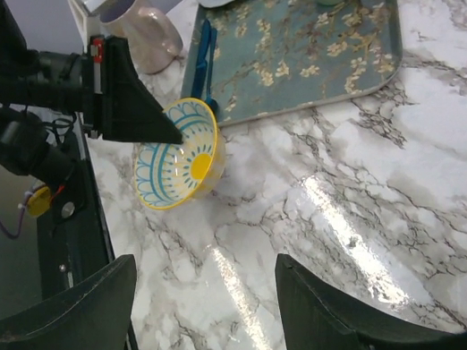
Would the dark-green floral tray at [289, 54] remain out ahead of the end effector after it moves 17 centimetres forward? Yes.
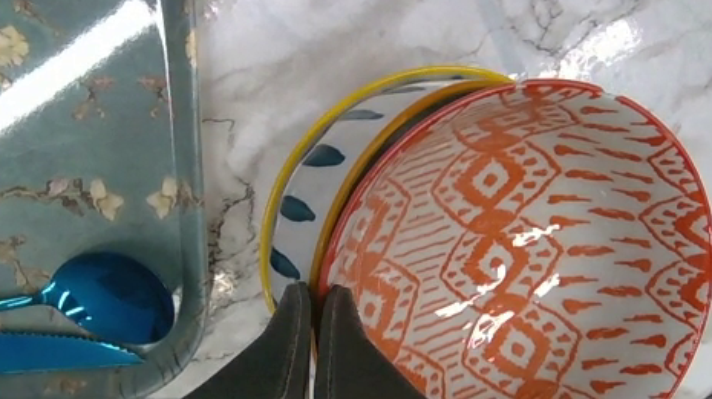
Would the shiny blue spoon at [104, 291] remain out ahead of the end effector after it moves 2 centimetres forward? Yes.
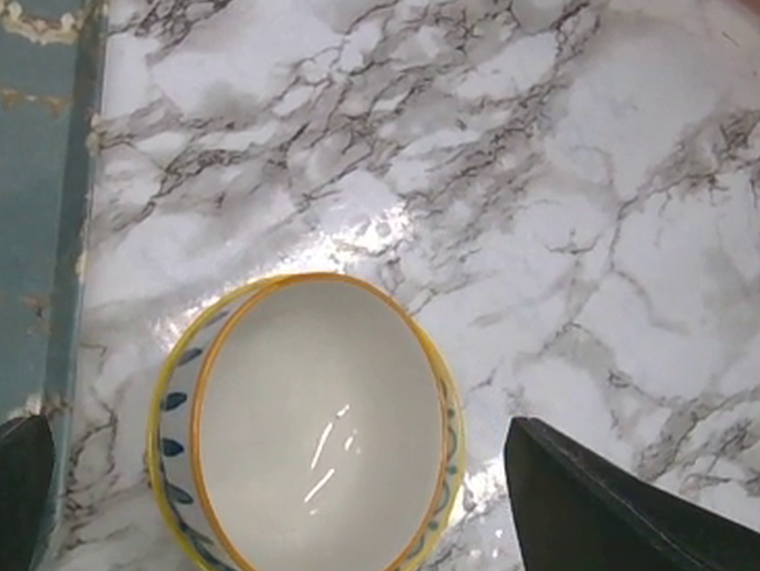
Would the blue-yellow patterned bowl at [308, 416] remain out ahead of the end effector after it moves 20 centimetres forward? No.
